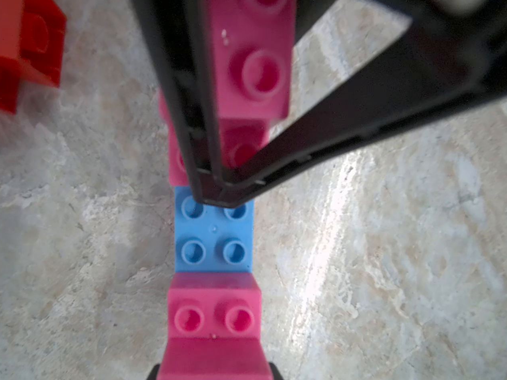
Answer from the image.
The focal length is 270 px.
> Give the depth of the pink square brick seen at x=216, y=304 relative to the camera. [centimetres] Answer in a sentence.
The pink square brick seen at x=216, y=304 lies at roughly 8.9 cm from the camera.
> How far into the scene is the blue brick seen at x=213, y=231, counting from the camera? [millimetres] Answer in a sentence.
The depth of the blue brick seen at x=213, y=231 is 104 mm.
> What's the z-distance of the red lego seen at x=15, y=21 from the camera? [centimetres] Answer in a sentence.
The red lego seen at x=15, y=21 is at a depth of 10.0 cm.
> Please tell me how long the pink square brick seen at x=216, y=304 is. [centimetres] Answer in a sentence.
Lengthwise, the pink square brick seen at x=216, y=304 comes in at around 3.1 cm.
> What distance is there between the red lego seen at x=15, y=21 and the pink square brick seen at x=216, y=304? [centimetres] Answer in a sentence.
The estimated distance from the pink square brick seen at x=216, y=304 to the red lego seen at x=15, y=21 is 12.1 cm.
